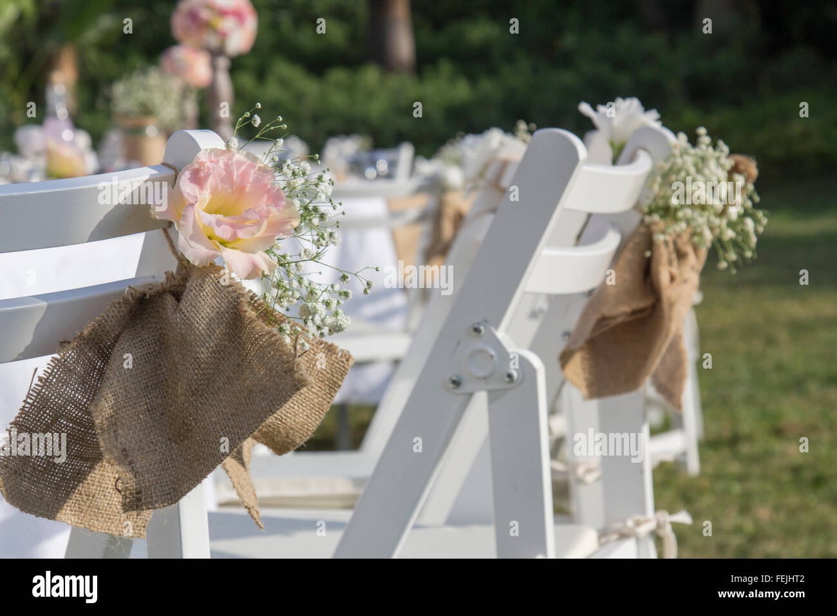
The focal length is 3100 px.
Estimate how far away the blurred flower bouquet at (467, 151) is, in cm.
273.9
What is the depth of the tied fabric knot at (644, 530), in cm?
250.6
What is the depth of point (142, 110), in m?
5.279
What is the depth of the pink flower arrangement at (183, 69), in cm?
533.9
